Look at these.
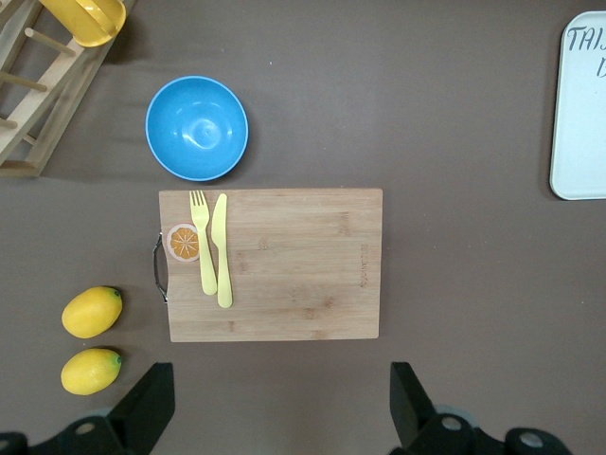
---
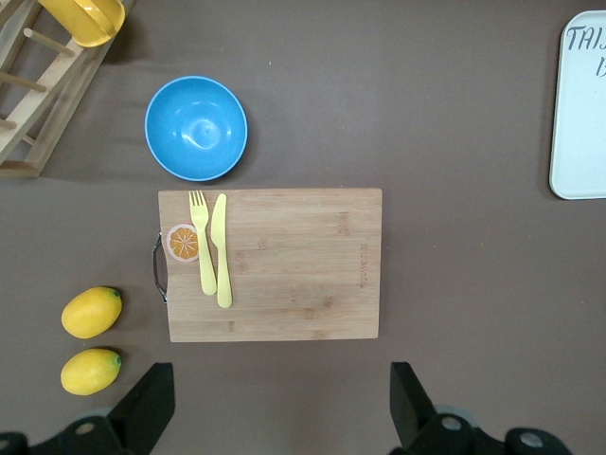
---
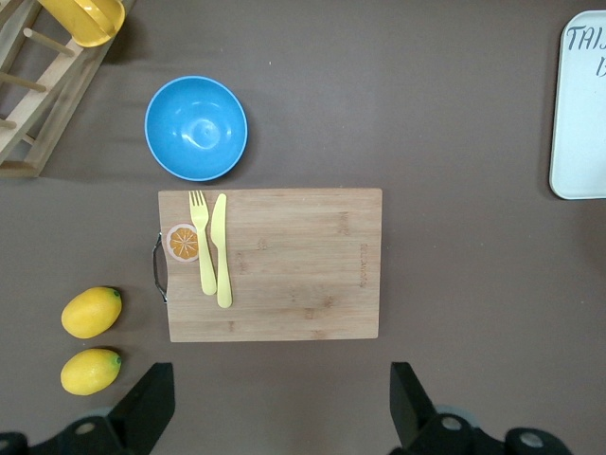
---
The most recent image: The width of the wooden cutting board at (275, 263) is 32 centimetres.
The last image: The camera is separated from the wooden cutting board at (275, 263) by 56 centimetres.
